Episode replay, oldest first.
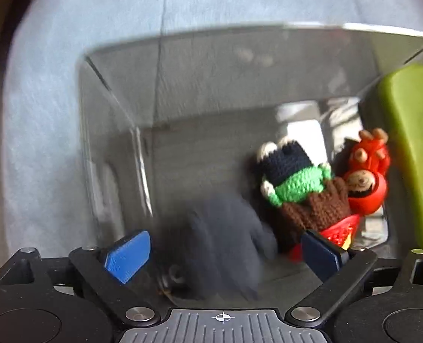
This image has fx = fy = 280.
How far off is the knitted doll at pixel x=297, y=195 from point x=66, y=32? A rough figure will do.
329 millimeters

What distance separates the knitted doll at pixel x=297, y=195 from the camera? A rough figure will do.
246 millimeters

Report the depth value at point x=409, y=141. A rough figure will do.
270 millimeters

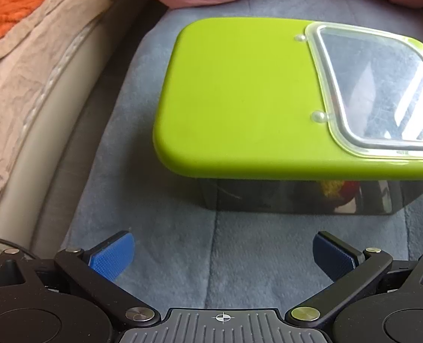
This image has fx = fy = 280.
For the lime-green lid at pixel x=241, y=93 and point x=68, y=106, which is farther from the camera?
Point x=68, y=106

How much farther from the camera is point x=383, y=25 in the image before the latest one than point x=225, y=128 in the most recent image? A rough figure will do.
81 millimeters

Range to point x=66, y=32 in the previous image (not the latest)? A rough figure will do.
288 millimeters

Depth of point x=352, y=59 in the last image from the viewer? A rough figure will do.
276 millimeters

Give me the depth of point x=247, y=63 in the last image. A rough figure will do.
280 millimeters

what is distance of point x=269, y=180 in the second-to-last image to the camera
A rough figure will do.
267 millimeters

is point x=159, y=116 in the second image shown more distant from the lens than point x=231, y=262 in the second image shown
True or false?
False

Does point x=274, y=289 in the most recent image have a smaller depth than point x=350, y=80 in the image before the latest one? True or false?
False

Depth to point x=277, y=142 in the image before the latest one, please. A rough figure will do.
294 millimeters

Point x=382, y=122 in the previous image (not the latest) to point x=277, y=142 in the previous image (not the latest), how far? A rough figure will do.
141 millimeters

